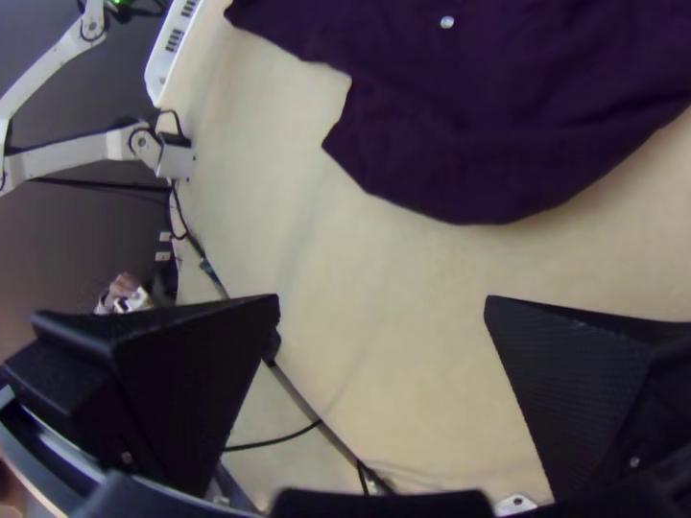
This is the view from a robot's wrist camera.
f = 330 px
Prompt: Let me check the distance from pixel [521, 86] to pixel [471, 258].
(a) 3.1 cm (b) 6.0 cm (c) 23.7 cm (d) 12.0 cm
Response: (d)

Prompt: Tell me the distance from the viewpoint to pixel [521, 86].
(a) 8.4 cm (b) 16.3 cm
Response: (b)

Prompt: whats closer to the camera pixel [304, 264] or pixel [470, 243]
(a) pixel [470, 243] (b) pixel [304, 264]
Response: (a)

Prompt: Is it pixel [248, 341] or pixel [467, 354] that's closer to the camera?
(a) pixel [467, 354] (b) pixel [248, 341]
Response: (b)

Prompt: From where the camera stands, is pixel [191, 264] or pixel [471, 258] closer?
(a) pixel [471, 258] (b) pixel [191, 264]
Response: (a)

Prompt: How far is it from pixel [248, 341] over to pixel [191, 264]?
(a) 28.8 cm (b) 47.0 cm (c) 17.7 cm (d) 10.8 cm
Response: (b)

